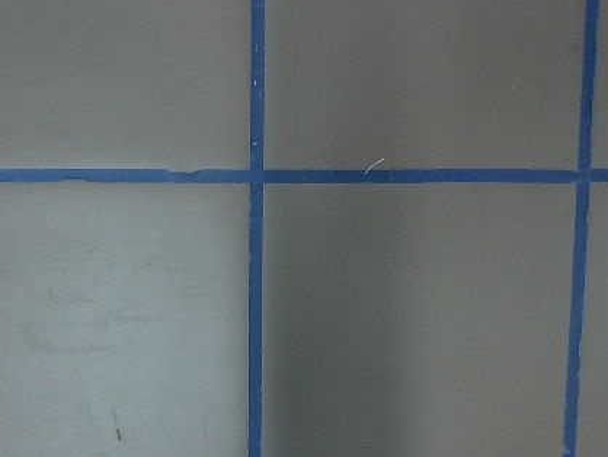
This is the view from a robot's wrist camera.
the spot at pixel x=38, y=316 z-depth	0.484 metres
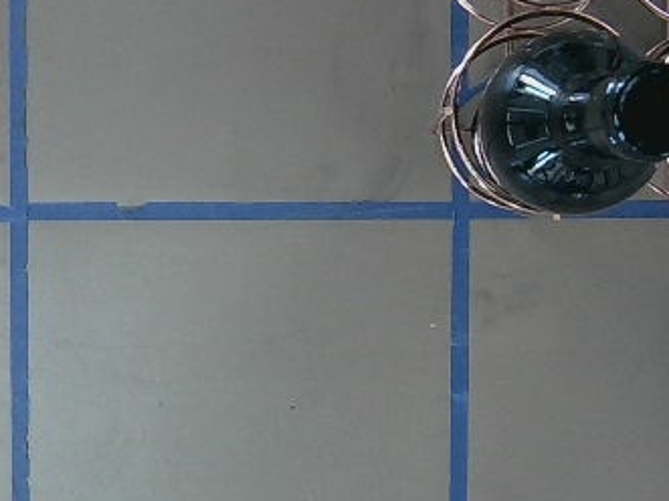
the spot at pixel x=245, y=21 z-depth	0.509 metres
